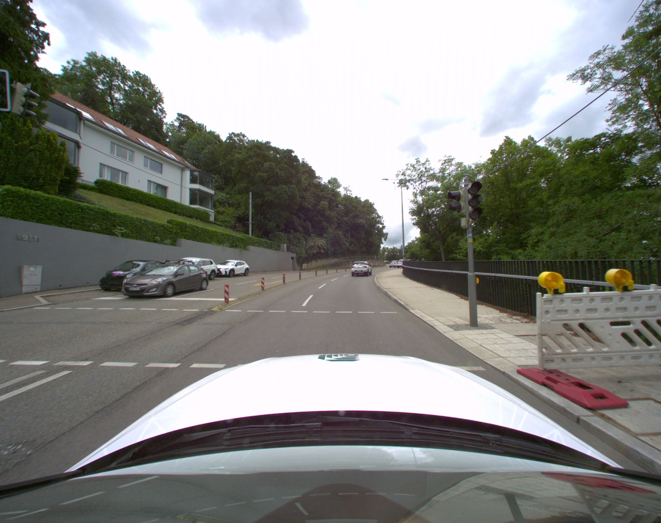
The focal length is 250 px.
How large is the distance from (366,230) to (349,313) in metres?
61.3

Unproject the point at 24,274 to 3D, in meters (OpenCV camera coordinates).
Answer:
(-13.04, 0.61, 10.36)

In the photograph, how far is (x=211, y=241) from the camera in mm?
24698

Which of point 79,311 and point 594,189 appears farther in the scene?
point 594,189

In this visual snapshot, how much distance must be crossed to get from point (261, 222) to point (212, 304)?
33.9 m

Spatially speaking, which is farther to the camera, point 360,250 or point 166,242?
point 360,250

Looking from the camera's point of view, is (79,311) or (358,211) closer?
(79,311)

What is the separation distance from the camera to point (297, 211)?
50969 millimetres

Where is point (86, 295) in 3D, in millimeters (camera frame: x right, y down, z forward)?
(-10979, 1524, 10910)

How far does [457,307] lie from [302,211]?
151 ft

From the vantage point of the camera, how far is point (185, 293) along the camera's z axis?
12088 mm

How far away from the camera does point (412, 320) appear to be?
6.48 m

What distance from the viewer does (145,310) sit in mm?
7672

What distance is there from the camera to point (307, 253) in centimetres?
4485

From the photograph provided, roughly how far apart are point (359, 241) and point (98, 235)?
175 feet

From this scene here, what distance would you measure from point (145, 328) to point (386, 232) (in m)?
73.7

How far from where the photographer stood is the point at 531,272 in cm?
632

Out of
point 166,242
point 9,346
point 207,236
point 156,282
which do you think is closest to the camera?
point 9,346

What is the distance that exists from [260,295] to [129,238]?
37.7 feet

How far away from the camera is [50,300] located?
9.35 meters

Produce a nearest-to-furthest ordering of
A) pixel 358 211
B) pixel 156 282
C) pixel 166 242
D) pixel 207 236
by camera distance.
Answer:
pixel 156 282, pixel 166 242, pixel 207 236, pixel 358 211

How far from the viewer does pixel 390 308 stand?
26.8ft

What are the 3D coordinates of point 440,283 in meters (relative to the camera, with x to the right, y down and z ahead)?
(5.11, 1.12, 11.99)
